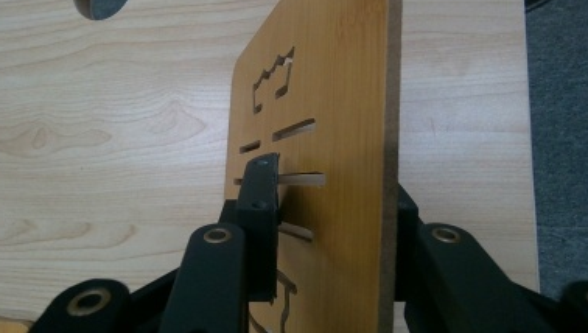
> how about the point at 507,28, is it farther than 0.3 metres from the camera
no
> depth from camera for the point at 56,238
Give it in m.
0.216 metres
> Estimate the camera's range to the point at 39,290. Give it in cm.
21.5 centimetres
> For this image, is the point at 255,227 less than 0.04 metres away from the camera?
no
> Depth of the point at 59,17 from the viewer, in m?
0.230 metres
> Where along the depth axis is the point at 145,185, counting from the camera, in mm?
204 millimetres
